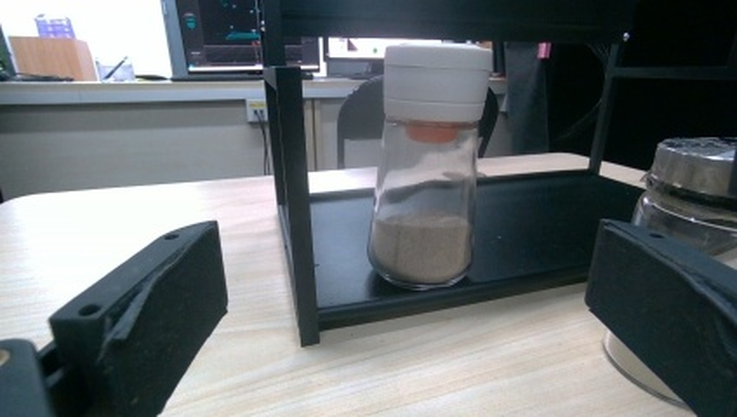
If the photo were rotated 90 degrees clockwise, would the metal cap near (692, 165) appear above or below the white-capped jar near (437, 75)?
below
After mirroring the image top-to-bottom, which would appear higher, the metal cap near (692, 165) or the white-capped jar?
the metal cap
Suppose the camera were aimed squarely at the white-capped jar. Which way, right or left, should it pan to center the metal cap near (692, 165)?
right
